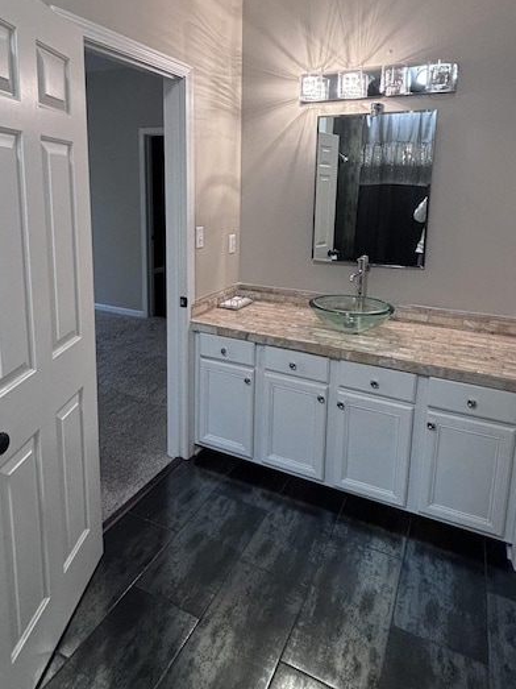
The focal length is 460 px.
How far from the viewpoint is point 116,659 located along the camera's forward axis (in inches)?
67.9

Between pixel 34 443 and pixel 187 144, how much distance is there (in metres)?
1.53

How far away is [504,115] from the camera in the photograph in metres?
2.10

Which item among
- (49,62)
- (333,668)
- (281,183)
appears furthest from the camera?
(281,183)

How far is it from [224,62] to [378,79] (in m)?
0.87

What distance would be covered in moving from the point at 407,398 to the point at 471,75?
1.61m

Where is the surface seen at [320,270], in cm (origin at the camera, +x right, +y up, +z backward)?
(37, 47, -273)

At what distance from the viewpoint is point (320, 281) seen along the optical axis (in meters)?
2.75

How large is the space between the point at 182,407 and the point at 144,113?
358 centimetres

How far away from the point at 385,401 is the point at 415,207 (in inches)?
40.8

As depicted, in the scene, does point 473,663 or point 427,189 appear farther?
point 427,189

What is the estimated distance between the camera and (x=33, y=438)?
1446mm

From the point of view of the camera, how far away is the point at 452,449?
2.15 m

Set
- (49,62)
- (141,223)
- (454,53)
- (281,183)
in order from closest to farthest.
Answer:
1. (49,62)
2. (454,53)
3. (281,183)
4. (141,223)

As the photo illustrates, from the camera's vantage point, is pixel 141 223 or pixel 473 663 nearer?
pixel 473 663

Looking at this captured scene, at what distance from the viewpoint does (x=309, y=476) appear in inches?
98.2

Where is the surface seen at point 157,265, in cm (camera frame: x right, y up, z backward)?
(-121, 98, -531)

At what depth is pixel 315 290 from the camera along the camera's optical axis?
2775 millimetres

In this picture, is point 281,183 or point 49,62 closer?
point 49,62

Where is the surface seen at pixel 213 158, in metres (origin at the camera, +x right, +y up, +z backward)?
(-0.25, 1.07, -2.44)

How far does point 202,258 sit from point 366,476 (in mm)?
1386

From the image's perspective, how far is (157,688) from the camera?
165cm

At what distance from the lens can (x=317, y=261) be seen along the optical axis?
107 inches
